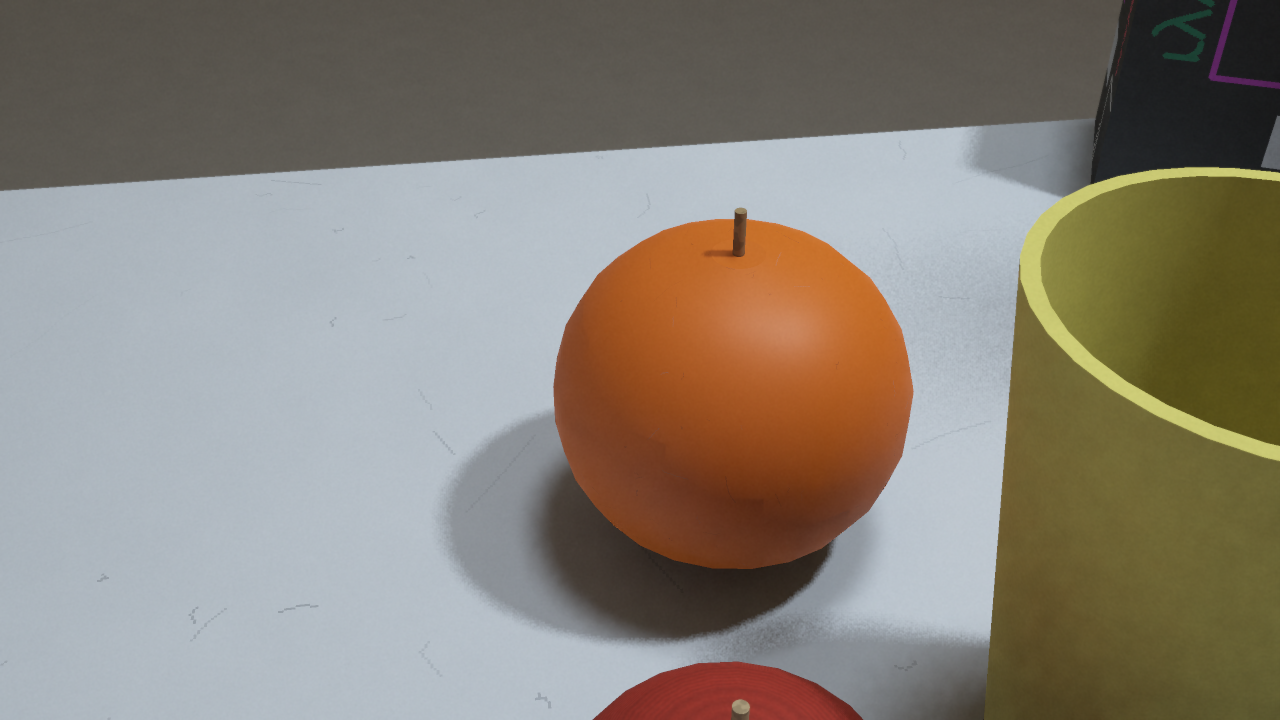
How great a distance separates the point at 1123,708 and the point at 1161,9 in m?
0.250

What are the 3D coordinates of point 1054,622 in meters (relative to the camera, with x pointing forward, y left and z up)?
(0.207, -0.066, -0.042)

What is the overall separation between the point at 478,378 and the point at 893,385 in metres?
0.128

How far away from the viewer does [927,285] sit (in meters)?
0.388

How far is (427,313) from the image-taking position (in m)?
0.377

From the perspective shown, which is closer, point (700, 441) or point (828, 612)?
point (700, 441)

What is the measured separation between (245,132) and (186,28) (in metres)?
0.470

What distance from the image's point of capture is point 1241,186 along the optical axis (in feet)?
0.713

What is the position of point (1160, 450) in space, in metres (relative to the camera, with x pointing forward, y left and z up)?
(0.170, -0.068, -0.012)

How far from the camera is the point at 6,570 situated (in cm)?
29.6

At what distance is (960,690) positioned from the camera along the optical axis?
0.269 metres

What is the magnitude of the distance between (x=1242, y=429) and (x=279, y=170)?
75.99 inches

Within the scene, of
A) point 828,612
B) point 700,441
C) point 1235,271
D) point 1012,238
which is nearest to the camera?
point 1235,271

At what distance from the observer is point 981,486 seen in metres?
0.318

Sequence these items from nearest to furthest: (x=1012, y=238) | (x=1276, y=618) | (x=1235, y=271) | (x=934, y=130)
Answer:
(x=1276, y=618) < (x=1235, y=271) < (x=1012, y=238) < (x=934, y=130)

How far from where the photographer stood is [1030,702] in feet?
0.733

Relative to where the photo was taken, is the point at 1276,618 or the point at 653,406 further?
the point at 653,406

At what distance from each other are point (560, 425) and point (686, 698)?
93 millimetres

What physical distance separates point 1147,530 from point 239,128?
2.123 meters

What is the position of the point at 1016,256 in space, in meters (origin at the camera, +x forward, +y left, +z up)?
(0.400, -0.116, 0.032)

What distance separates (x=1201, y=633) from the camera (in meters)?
0.185

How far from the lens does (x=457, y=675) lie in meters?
0.273
